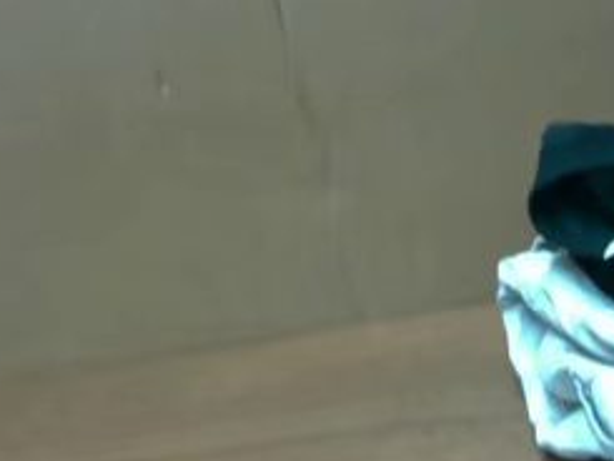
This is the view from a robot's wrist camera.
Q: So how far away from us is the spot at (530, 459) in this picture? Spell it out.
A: four hundred thirty millimetres
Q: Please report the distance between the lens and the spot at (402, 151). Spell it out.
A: five hundred ninety-five millimetres
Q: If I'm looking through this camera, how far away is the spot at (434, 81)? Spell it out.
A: five hundred seventy millimetres
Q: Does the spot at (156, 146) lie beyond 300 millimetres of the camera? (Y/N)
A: Y
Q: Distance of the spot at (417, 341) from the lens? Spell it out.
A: five hundred ninety-eight millimetres
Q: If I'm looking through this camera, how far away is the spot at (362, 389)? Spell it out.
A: five hundred fifty-five millimetres
